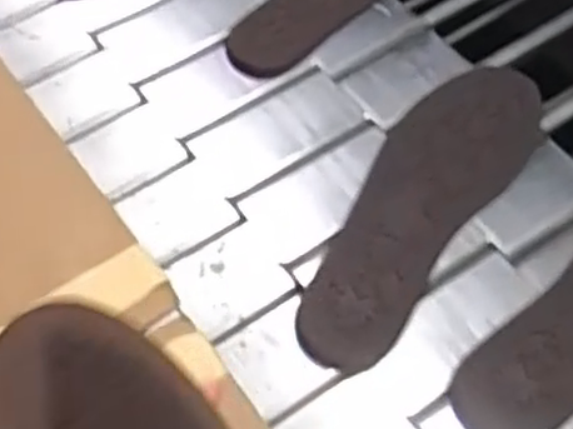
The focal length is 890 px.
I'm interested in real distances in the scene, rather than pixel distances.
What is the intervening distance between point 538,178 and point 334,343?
7.79 inches

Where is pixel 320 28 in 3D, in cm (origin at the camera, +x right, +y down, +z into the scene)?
(2.7, -14.7, 70.4)

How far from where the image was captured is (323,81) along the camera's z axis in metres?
0.678

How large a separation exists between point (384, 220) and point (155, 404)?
0.298m

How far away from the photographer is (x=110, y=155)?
2.073ft

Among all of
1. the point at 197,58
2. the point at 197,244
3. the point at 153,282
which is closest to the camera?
the point at 153,282

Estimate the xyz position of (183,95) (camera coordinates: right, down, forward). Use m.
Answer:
(-0.078, -0.090, 0.668)

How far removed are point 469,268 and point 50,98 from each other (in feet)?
1.082

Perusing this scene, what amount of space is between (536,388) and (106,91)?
14.34 inches

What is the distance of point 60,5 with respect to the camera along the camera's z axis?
2.309 feet

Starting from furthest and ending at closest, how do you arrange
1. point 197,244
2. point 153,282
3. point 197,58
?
point 197,58 → point 197,244 → point 153,282

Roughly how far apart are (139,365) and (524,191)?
379 millimetres

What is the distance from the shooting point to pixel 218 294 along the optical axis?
1.907ft

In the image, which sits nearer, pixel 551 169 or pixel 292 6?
pixel 551 169

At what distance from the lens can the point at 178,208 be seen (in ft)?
2.018

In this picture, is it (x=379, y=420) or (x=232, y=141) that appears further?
(x=232, y=141)

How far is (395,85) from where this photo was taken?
68.0 cm

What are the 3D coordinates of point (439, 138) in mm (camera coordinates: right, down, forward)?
(110, -55, 651)

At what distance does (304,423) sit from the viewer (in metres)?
0.543

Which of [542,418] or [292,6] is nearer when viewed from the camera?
[542,418]

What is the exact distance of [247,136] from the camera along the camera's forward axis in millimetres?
648

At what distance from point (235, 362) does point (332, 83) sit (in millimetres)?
236

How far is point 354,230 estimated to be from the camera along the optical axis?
0.607 metres
